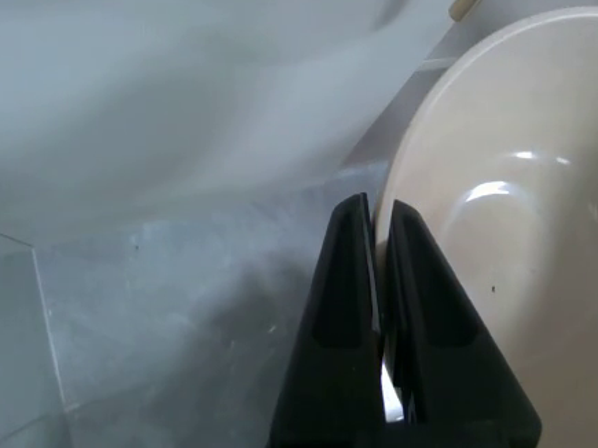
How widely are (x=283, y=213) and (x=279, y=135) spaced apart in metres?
0.333

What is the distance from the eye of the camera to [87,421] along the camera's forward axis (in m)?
0.648

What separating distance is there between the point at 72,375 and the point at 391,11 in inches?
24.96

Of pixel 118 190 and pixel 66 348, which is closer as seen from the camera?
pixel 118 190

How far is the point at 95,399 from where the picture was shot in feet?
2.152

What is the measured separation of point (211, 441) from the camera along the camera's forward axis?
2.226 ft

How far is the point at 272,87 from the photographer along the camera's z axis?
342 mm

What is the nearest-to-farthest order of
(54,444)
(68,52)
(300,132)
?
(68,52) < (300,132) < (54,444)

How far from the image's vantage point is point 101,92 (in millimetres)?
290

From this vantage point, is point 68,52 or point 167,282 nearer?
point 68,52

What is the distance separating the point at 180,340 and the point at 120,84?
492mm

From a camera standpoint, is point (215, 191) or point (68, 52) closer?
point (68, 52)

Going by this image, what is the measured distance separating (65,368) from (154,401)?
13.0cm

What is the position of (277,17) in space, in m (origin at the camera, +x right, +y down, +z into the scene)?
(-0.012, -0.116, 0.257)

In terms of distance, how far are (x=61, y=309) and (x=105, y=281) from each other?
0.068 meters

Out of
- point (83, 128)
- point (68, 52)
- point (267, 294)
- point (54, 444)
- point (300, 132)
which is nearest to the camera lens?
point (68, 52)

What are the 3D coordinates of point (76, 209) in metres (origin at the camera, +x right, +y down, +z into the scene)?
(-0.235, -0.015, 0.502)

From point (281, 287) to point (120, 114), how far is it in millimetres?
471

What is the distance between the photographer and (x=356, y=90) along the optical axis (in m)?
0.390

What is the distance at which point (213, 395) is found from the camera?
27.27 inches

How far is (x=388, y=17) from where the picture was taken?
285 millimetres

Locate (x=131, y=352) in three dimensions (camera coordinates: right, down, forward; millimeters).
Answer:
(-244, 189, 679)

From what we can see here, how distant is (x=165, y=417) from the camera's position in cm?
67.1
